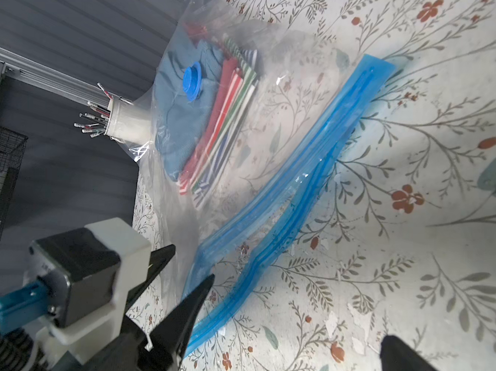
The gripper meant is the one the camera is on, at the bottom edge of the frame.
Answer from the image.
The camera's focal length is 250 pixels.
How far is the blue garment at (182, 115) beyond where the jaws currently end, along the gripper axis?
Around 34.1 cm to go.
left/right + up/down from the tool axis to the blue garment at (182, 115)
It needs 12.3 cm to the left and 3.5 cm up.
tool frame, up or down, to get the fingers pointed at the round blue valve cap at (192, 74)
In the tool frame, pointing straight at the round blue valve cap at (192, 74) requires the gripper to move up.
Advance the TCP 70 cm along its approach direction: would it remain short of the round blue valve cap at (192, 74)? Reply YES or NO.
NO
